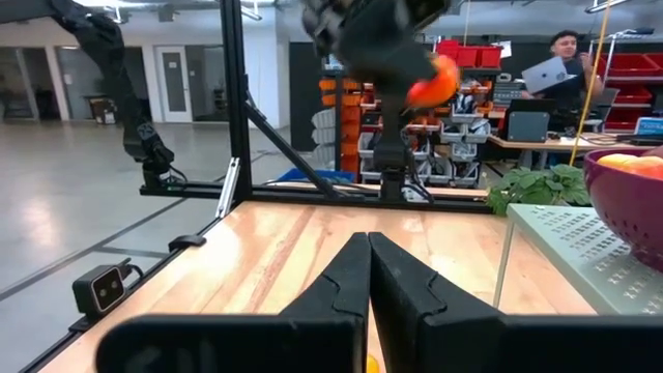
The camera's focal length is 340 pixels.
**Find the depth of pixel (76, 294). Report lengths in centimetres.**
38.3

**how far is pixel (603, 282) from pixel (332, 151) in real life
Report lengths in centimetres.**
273.4

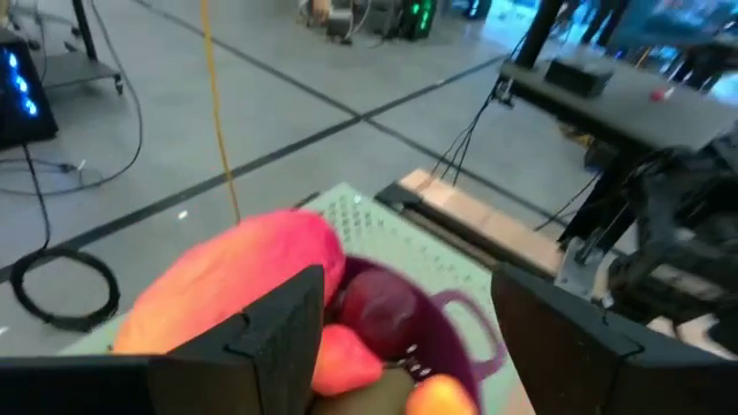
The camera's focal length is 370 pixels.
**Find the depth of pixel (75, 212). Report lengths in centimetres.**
161.1

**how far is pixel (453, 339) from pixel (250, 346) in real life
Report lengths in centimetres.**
15.7

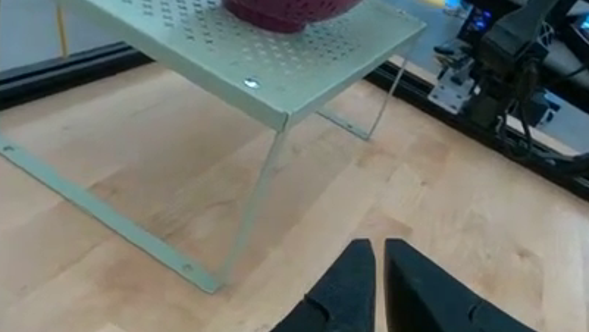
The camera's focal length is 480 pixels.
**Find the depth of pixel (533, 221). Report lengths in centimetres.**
55.3

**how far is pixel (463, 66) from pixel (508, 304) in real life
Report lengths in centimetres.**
48.3

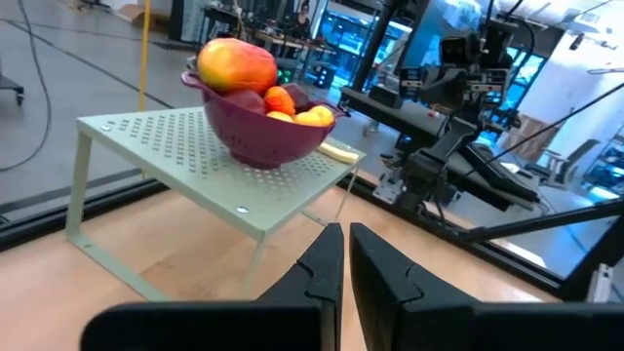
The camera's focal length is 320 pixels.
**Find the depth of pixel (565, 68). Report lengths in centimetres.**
430.7

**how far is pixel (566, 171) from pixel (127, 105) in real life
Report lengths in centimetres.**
534.9

